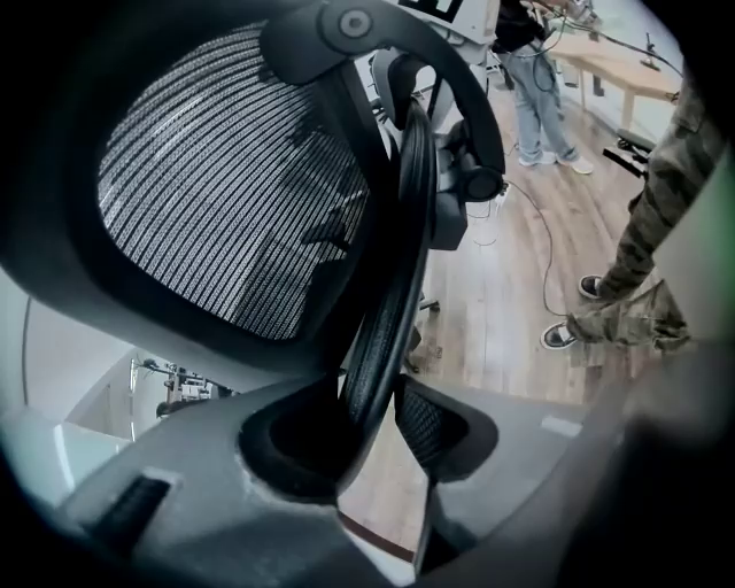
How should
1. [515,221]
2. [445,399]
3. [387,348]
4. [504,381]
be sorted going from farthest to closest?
[515,221]
[504,381]
[387,348]
[445,399]

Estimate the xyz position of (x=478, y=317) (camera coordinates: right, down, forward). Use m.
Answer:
(0.544, 0.123, 0.765)

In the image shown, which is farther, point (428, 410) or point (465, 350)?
point (465, 350)

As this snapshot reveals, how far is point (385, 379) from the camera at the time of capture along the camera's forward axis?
95mm

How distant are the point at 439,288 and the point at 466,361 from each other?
1.347 feet

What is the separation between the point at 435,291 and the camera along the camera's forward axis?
3.087 ft

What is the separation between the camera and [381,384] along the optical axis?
9.4 centimetres

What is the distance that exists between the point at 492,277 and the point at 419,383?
3.060 feet

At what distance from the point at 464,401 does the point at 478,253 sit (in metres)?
1.02

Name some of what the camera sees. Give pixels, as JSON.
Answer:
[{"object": "camouflage trouser leg", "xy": [647, 252]}, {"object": "mesh panel", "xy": [229, 185]}]

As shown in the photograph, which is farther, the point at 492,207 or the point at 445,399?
the point at 492,207

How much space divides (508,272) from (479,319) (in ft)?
0.95

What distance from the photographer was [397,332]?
0.10 metres

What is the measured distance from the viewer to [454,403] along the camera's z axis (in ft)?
0.22

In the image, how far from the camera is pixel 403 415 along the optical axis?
0.09 meters

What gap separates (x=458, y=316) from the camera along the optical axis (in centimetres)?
82.5

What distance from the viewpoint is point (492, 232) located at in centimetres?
83.9

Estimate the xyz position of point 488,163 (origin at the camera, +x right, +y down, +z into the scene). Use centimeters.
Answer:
(17.5, -18.7, 18.6)
